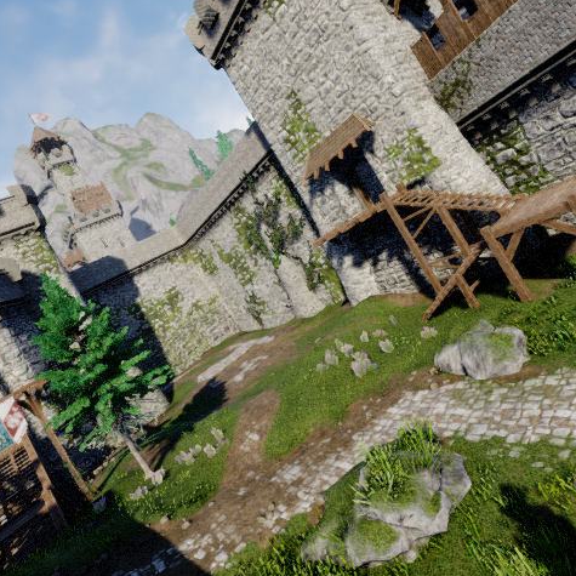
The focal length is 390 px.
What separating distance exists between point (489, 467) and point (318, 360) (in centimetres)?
1166

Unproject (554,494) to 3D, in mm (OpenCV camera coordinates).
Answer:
(5062, 3907, 7946)

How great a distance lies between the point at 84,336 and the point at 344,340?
44.8 ft

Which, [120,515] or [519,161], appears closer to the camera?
[120,515]

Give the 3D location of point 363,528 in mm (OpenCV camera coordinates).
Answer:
(1617, 5250, 8944)

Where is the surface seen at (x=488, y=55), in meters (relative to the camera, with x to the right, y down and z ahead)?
(8.71, -10.24, 17.00)

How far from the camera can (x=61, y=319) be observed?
18345 millimetres

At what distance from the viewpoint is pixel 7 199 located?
103 feet

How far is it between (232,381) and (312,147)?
18167mm

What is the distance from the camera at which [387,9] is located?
1997 centimetres

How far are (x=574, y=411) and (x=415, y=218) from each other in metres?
13.3

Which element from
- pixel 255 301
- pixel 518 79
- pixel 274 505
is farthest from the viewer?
pixel 255 301

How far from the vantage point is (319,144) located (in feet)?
77.1

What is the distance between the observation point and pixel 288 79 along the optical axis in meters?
22.8

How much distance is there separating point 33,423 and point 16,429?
33.1 feet

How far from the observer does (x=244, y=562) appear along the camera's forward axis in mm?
10798

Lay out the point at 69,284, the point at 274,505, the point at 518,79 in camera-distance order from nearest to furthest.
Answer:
the point at 274,505, the point at 518,79, the point at 69,284

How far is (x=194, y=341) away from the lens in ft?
149

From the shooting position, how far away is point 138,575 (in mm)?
11563

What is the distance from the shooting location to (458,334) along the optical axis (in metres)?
14.8

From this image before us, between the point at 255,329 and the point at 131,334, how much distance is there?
14018 millimetres

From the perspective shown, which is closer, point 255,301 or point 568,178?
point 568,178

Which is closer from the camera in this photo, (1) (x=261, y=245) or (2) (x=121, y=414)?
(2) (x=121, y=414)
